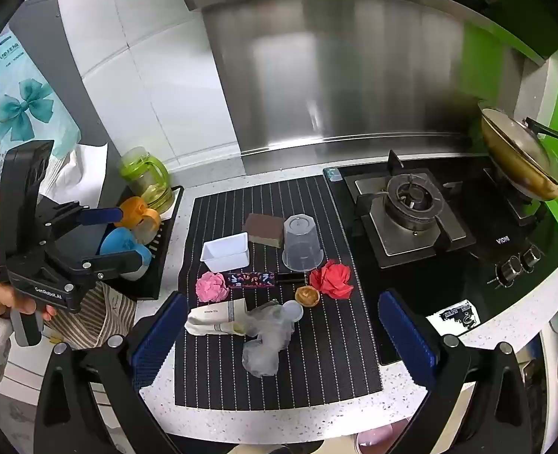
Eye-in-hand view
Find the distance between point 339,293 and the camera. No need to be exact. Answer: Approximately 31 cm.
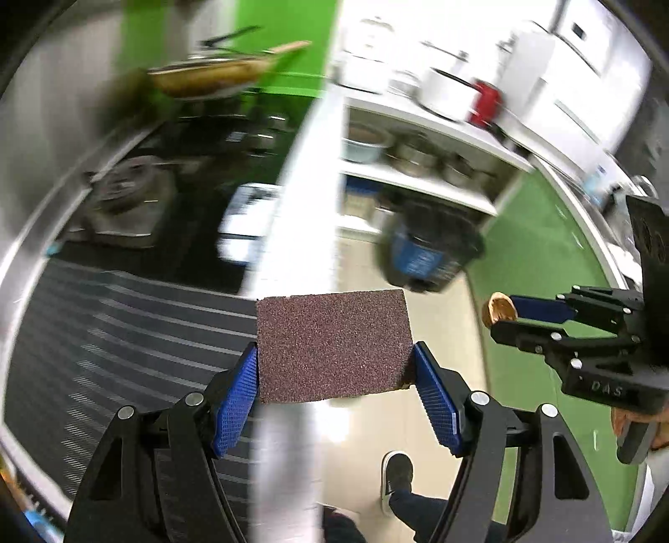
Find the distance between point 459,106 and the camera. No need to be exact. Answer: Approximately 75 cm.
